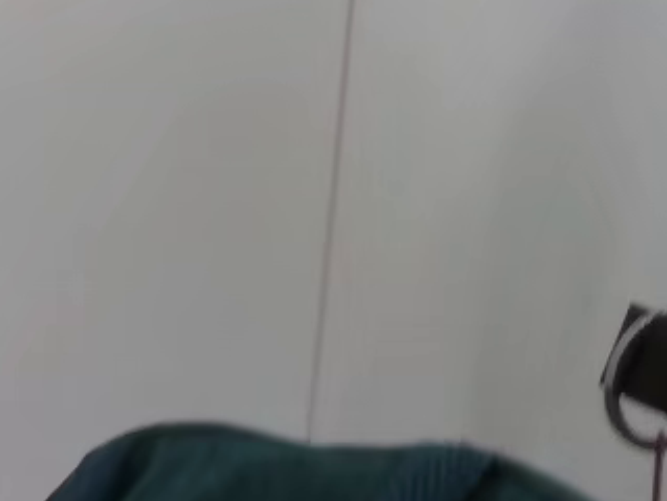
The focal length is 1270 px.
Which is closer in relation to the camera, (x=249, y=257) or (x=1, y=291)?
(x=1, y=291)

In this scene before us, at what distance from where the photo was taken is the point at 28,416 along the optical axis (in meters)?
0.529

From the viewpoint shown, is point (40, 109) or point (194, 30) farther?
point (194, 30)

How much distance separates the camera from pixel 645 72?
3.438 feet

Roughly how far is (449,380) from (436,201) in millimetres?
114

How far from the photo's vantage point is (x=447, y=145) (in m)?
0.798

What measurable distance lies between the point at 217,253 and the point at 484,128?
27.6 cm

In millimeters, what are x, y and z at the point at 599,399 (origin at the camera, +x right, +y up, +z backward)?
(203, -114, -983)

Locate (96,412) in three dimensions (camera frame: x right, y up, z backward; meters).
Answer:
(-0.104, -0.071, -0.560)

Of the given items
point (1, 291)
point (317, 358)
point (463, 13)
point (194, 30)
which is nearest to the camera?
point (1, 291)

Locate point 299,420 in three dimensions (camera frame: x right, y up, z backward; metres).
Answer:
(-0.018, -0.091, -0.680)

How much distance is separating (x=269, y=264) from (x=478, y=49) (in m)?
0.255

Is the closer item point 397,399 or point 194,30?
point 194,30

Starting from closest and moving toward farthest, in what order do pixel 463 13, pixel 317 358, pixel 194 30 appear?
pixel 194 30, pixel 317 358, pixel 463 13

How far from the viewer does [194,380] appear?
612 millimetres

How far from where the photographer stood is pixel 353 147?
0.716 m

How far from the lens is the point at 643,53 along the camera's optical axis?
3.423 ft

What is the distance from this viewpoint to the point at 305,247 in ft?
2.234

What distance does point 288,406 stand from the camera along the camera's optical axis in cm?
67.1

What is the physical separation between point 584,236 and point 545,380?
12.0cm

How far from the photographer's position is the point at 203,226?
2.019 feet

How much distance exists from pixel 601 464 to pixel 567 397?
0.082 meters

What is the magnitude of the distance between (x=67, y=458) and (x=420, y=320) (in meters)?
0.288
